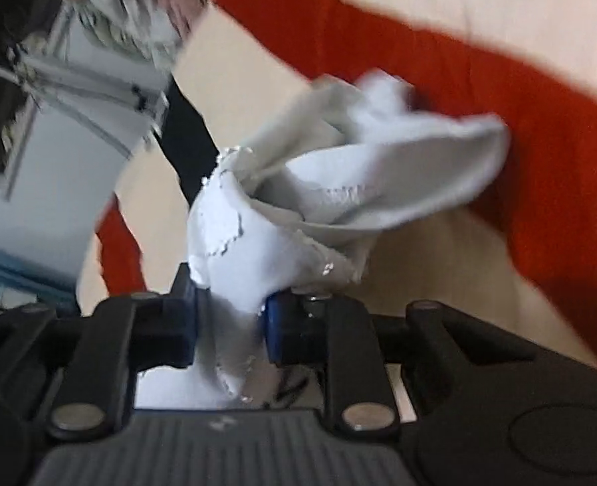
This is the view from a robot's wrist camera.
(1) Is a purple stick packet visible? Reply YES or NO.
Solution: NO
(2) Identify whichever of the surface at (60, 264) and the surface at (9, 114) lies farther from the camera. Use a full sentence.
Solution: Given the surface at (60, 264) and the surface at (9, 114), the farther one from the lens is the surface at (60, 264).
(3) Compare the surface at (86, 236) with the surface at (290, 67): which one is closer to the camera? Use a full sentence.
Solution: Weighing the surface at (86, 236) against the surface at (290, 67) for camera distance, the nearer is the surface at (290, 67).
